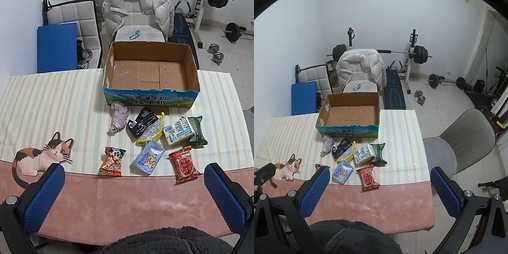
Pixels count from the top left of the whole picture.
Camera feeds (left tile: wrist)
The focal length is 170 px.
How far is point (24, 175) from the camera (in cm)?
50.6
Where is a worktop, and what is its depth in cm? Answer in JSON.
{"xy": [28, 98], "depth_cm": 66.8}
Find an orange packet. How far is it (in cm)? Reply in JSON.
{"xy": [112, 158], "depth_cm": 51.5}
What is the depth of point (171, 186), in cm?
50.0
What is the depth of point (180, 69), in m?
0.715
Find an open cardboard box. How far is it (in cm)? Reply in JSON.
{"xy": [150, 73], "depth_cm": 70.6}
